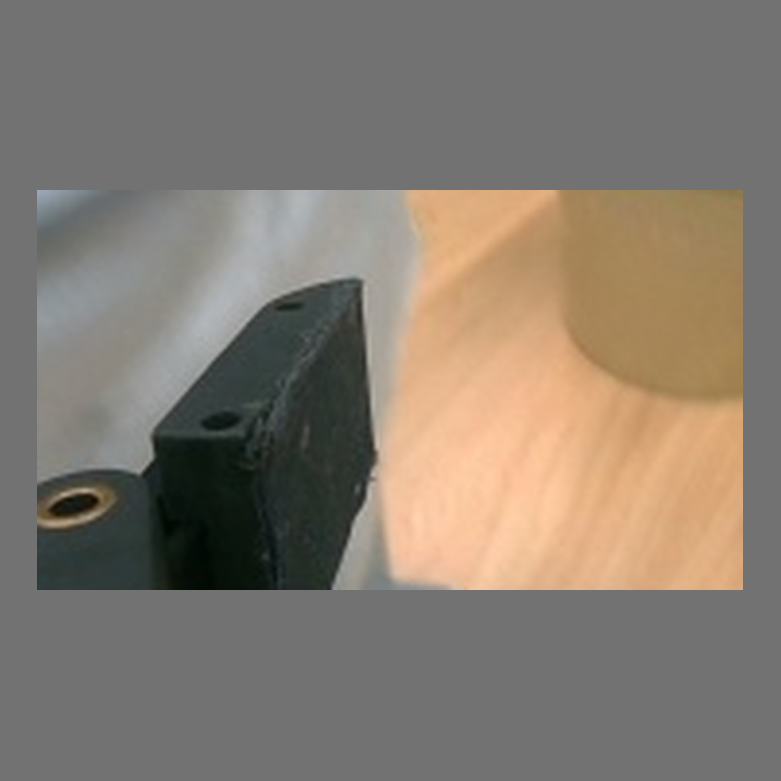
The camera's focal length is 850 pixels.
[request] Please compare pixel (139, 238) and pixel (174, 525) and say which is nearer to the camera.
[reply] pixel (174, 525)
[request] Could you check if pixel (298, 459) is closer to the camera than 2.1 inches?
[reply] nope
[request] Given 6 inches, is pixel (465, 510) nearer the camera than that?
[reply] nope
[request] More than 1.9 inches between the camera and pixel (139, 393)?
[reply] yep
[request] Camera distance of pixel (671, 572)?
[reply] around 13.0 inches
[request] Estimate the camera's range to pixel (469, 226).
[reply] around 20.4 inches
